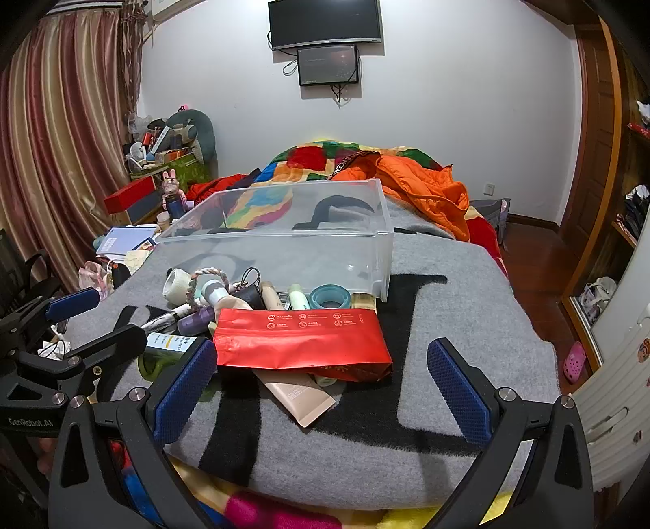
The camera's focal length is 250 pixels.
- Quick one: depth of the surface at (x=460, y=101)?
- ~1.254 m.
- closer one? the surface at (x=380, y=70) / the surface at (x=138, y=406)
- The surface at (x=138, y=406).
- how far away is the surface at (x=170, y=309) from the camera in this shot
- ~0.251 m.
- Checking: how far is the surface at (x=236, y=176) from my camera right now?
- ~1.281 m.
